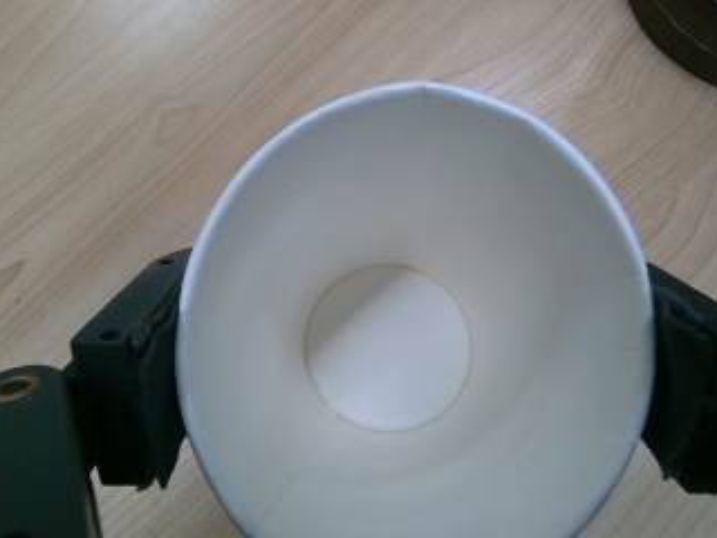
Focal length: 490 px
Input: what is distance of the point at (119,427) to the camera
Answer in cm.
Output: approx. 6.8 centimetres
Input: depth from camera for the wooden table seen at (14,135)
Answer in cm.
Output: approx. 18.0 centimetres
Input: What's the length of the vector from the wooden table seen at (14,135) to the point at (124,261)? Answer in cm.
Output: approx. 6.9 centimetres
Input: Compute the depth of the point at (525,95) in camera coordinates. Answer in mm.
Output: approx. 188 millimetres
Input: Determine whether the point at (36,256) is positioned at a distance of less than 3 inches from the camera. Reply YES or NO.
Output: NO
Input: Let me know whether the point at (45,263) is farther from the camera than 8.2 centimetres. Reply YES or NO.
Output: YES
